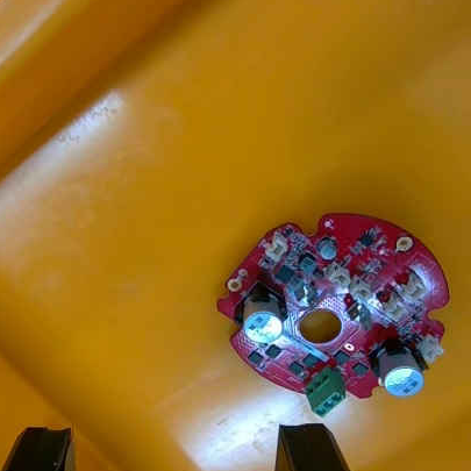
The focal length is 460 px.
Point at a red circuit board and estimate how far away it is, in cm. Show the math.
Position in the image: (386, 258)
Edge pixels: (251, 367), (416, 237)
Size in pixels = sqrt((416 - 251)^2 + (367 - 237)^2) = 210 px
Physical size: about 9.0 cm
Depth = focal length * physical size / size in pixels = 460 * 9.0 / 210 = 19.7 cm
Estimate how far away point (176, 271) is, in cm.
20.2
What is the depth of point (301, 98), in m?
0.180
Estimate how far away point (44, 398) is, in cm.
22.2
